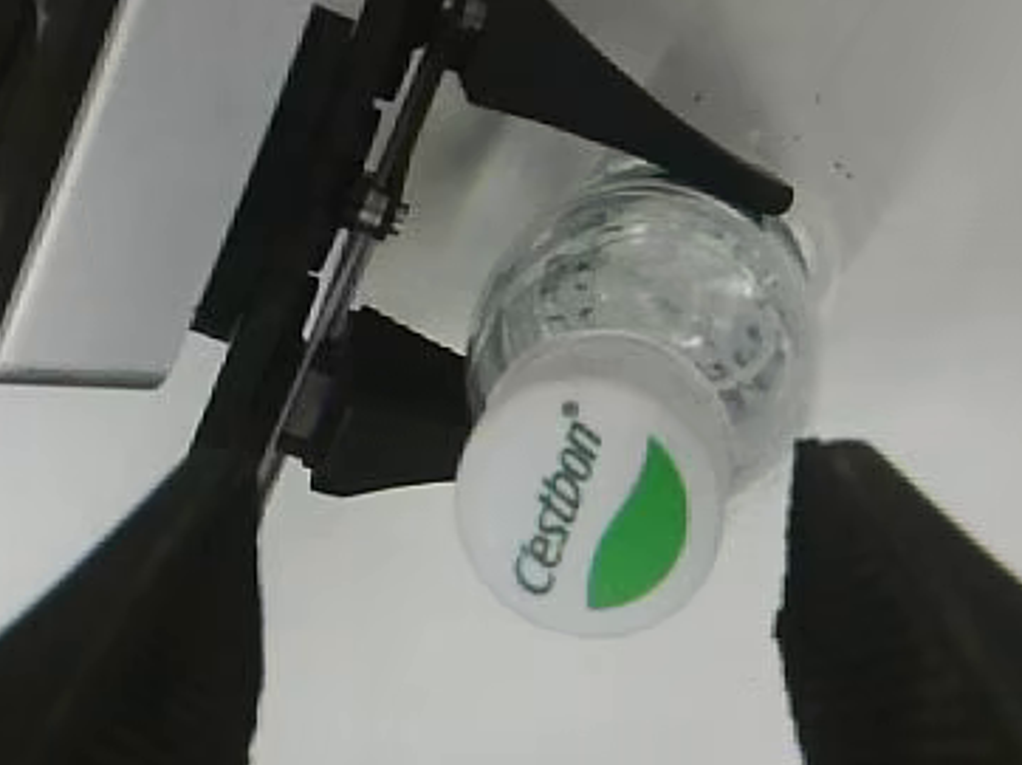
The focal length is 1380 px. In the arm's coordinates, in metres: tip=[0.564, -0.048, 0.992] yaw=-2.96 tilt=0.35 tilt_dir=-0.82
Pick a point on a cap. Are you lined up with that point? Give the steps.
Cap: pixel (591, 509)
Where the gripper would land: (585, 439)
Error right in the picture ≈ 0.001 m
Error up in the picture ≈ -0.008 m
Picture right, in the arm's axes = (cos(yaw), sin(yaw)) = (cos(-2.96), sin(-2.96)) = (-0.984, -0.181)
Picture up, in the arm's axes = (-sin(yaw), cos(yaw)) = (0.181, -0.984)
Move = error right × picture right + error up × picture up = 0.001 × (-0.984, -0.181) + (-0.008) × (0.181, -0.984) = (-0.002, 0.008) m
Goal = tip + move = (0.564, -0.048) + (-0.002, 0.008) = (0.562, -0.040) m
Distance to move = √((-0.002)² + 0.008²) = 0.008 m
Lined up (within 0.02 m)? 0.008 < 0.02, so yes
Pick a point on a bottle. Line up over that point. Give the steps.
Bottle: pixel (662, 300)
Where the gripper would land: (585, 439)
Error right in the picture ≈ 0.004 m
Error up in the picture ≈ 0.005 m
Picture right, in the arm's axes = (cos(yaw), sin(yaw)) = (cos(-2.96), sin(-2.96)) = (-0.984, -0.181)
Picture up, in the arm's axes = (-sin(yaw), cos(yaw)) = (0.181, -0.984)
Move = error right × picture right + error up × picture up = 0.004 × (-0.984, -0.181) + 0.005 × (0.181, -0.984) = (-0.003, -0.006) m
Goal = tip + move = (0.564, -0.048) + (-0.003, -0.006) = (0.561, -0.054) m
Distance to move = √((-0.003)² + (-0.006)²) = 0.007 m
Lined up already (within 0.02 m)? 0.007 < 0.02, so yes
